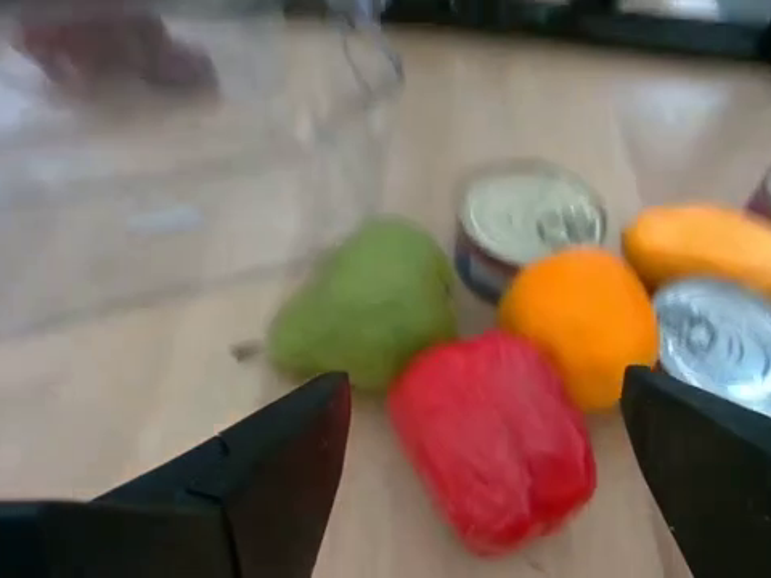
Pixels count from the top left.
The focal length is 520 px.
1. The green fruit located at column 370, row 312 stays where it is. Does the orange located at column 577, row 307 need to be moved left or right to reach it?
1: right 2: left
2
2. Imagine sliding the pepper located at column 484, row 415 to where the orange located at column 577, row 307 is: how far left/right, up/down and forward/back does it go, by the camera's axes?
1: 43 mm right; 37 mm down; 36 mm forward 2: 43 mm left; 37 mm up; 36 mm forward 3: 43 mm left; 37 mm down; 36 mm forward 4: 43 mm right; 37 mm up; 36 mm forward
4
